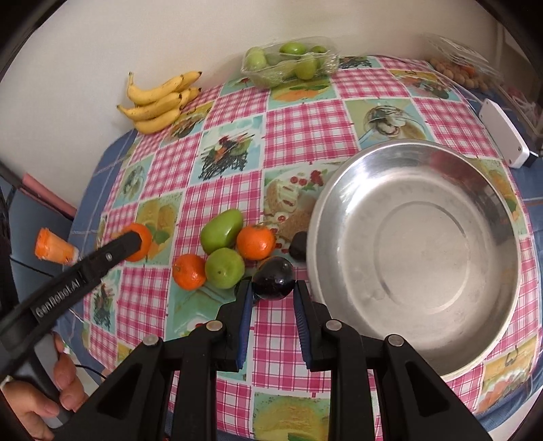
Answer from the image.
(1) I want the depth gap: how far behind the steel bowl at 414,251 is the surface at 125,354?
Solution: About 2.3 inches
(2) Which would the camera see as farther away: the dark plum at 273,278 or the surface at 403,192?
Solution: The surface at 403,192
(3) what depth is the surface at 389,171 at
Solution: About 7.6 inches
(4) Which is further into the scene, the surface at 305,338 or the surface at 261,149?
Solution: The surface at 261,149
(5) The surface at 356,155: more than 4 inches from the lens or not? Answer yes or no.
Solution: Yes
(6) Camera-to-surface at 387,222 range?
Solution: About 7.3 inches
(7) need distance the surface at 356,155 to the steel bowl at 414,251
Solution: About 4.4 inches
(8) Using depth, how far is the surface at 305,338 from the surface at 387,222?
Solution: About 6.2 inches
